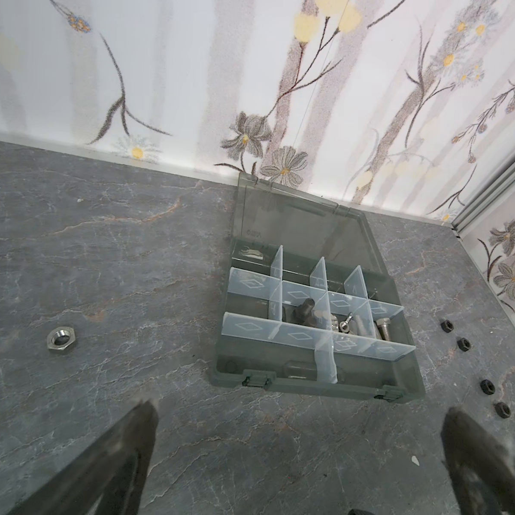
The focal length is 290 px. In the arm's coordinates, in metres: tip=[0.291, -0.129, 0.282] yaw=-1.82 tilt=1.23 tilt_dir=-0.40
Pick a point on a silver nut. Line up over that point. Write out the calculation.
Silver nut: at (62, 337)
Going straight down, the gripper lands at: (185, 496)
Gap right in the image ≈ -0.162 m
Gap up in the image ≈ 0.126 m
Image right, in the arm's axes = (cos(yaw), sin(yaw)) = (cos(-1.82), sin(-1.82)) = (-0.247, -0.969)
Image up, in the arm's axes = (-sin(yaw), cos(yaw)) = (0.969, -0.247)
Move = gap right × image right + gap up × image up = -0.162 × (-0.247, -0.969) + 0.126 × (0.969, -0.247) = (0.162, 0.126) m
Goal = tip + move = (0.291, -0.129) + (0.162, 0.126) = (0.453, -0.003) m
Distance to move = √(0.162² + 0.126²) = 0.205 m
Lined up already (within 0.02 m)? 0.205 ≥ 0.02, so no
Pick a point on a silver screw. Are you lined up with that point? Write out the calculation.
Silver screw: at (382, 322)
Going straight down, the gripper lands at: (185, 496)
Gap right in the image ≈ 0.263 m
Gap up in the image ≈ 0.220 m
Image right, in the arm's axes = (cos(yaw), sin(yaw)) = (cos(-1.82), sin(-1.82)) = (-0.247, -0.969)
Image up, in the arm's axes = (-sin(yaw), cos(yaw)) = (0.969, -0.247)
Move = gap right × image right + gap up × image up = 0.263 × (-0.247, -0.969) + 0.220 × (0.969, -0.247) = (0.148, -0.309) m
Goal = tip + move = (0.291, -0.129) + (0.148, -0.309) = (0.439, -0.438) m
Distance to move = √(0.148² + (-0.309)²) = 0.343 m
Lined up (within 0.02 m)? 0.343 ≥ 0.02, so no
